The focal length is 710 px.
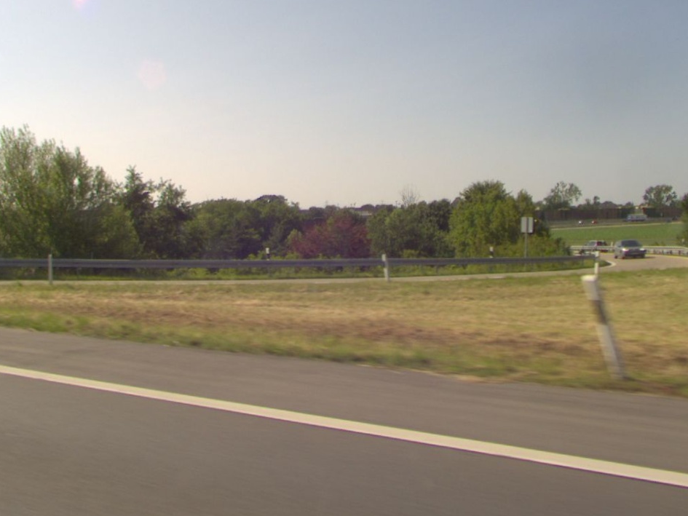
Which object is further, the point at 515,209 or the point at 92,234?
the point at 515,209

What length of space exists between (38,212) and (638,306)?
2484 centimetres

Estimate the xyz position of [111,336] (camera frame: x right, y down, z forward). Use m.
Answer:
(-3.32, 1.08, 10.02)

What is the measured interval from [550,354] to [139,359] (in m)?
5.49

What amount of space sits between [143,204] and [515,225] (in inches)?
1421

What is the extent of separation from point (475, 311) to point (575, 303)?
4.96m

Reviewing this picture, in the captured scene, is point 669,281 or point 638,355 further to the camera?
point 669,281

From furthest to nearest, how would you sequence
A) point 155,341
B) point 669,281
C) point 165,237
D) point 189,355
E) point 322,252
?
point 165,237 > point 322,252 > point 669,281 > point 155,341 > point 189,355

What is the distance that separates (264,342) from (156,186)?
1393 inches

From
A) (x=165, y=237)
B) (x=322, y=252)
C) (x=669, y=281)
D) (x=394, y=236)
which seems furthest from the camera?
(x=394, y=236)

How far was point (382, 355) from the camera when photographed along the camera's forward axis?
8.52 metres

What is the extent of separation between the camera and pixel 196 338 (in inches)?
385

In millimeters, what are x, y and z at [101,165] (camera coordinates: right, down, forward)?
(-11202, -4090, 32067)

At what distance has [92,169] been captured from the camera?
106 feet

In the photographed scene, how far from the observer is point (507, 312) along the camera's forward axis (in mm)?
19886

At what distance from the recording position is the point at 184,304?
682 inches

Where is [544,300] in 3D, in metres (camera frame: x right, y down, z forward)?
(6.31, 1.27, 23.28)

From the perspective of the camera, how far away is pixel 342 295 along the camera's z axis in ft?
71.8

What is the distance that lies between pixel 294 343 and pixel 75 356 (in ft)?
9.58

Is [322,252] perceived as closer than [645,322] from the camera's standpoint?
No

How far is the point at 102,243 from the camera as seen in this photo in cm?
3235

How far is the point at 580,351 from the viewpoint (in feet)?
33.1

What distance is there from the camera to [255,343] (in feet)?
30.9
